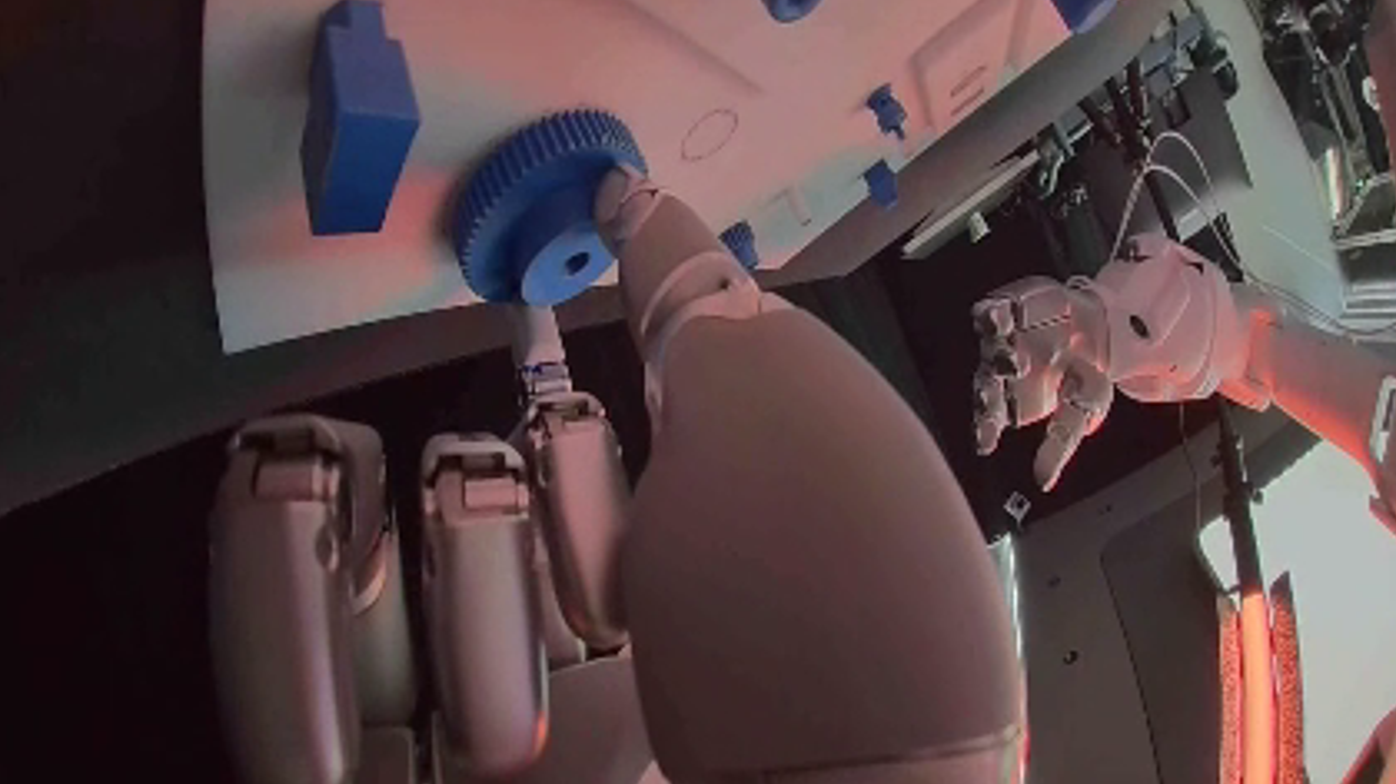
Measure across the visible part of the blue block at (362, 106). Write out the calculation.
Real size ~ 3.2 cm
Edge pixels: (350, 234), (373, 3)
Size in the image = sqrt((373 - 350)**2 + (234 - 3)**2) = 232 px
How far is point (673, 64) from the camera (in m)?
0.110
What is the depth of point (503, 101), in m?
0.093
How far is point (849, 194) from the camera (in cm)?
30.7
